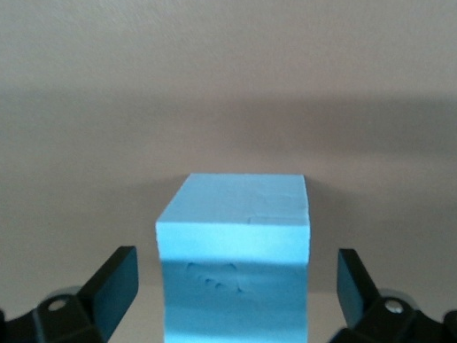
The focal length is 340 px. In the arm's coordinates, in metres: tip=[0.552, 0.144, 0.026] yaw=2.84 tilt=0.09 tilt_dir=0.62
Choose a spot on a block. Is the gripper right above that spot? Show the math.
Block: pixel (235, 260)
Spot straight below the gripper: (240, 256)
Error right in the picture ≈ 0.002 m
Error up in the picture ≈ 0.016 m
Picture right, in the arm's axes = (cos(yaw), sin(yaw)) = (cos(2.84), sin(2.84)) = (-0.955, 0.297)
Picture up, in the arm's axes = (-sin(yaw), cos(yaw)) = (-0.297, -0.955)
Move = error right × picture right + error up × picture up = 0.002 × (-0.955, 0.297) + 0.016 × (-0.297, -0.955) = (-0.007, -0.015) m
Target = tip + move = (0.552, 0.144) + (-0.007, -0.015) = (0.545, 0.129) m
Length of the move = √((-0.007)² + (-0.015)²) = 0.017 m
Lined up (within 0.02 m)? 0.017 < 0.02, so yes
